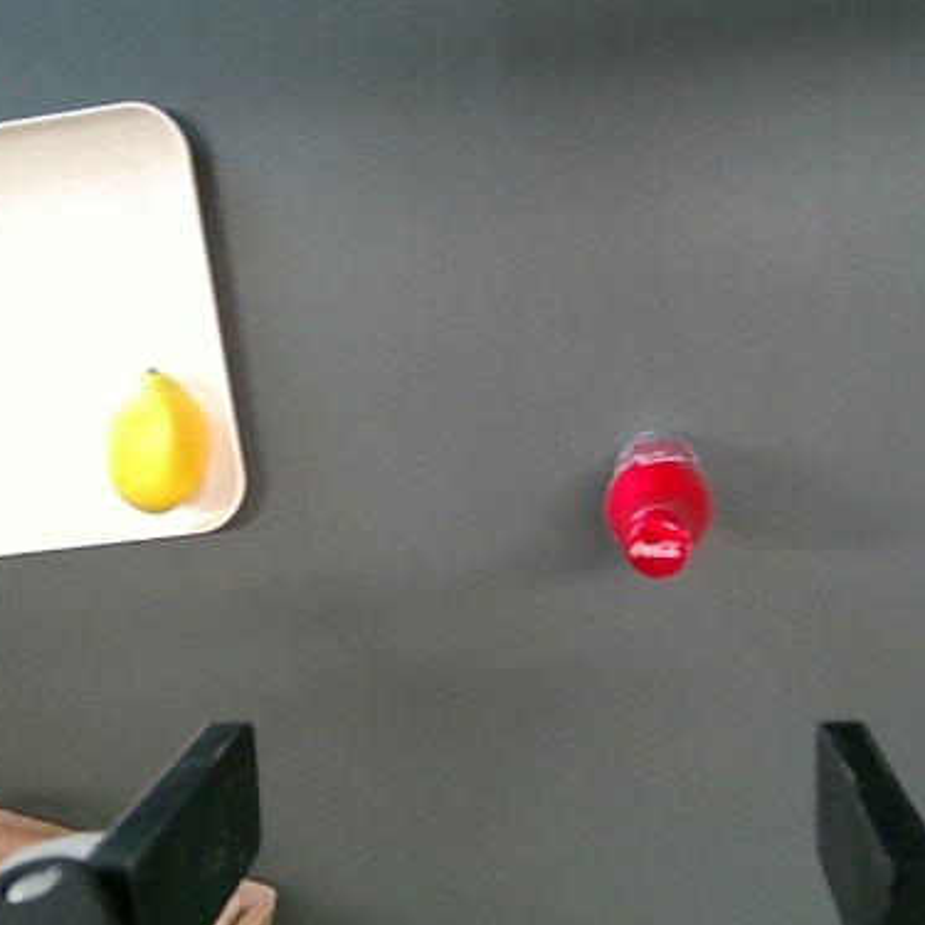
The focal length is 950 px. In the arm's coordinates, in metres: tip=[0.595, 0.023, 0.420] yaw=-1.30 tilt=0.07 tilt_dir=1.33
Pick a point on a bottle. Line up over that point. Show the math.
Bottle: at (659, 499)
Spot straight below the gripper: (614, 433)
Offset right in the image: about 0.025 m
Offset up in the image: about -0.011 m
Image right, in the arm's axes = (cos(yaw), sin(yaw)) = (cos(-1.30), sin(-1.30)) = (0.267, -0.964)
Image up, in the arm's axes = (-sin(yaw), cos(yaw)) = (0.964, 0.267)
Move = offset right * image right + offset up * image up = 0.025 * (0.267, -0.964) + (-0.011) * (0.964, 0.267) = (-0.004, -0.027) m
Goal = tip + move = (0.595, 0.023) + (-0.004, -0.027) = (0.591, -0.004) m
Distance to move = sqrt((-0.004)^2 + (-0.027)^2) = 0.027 m
Lined up before moving (within 0.02 m)? 0.027 >= 0.02, so no
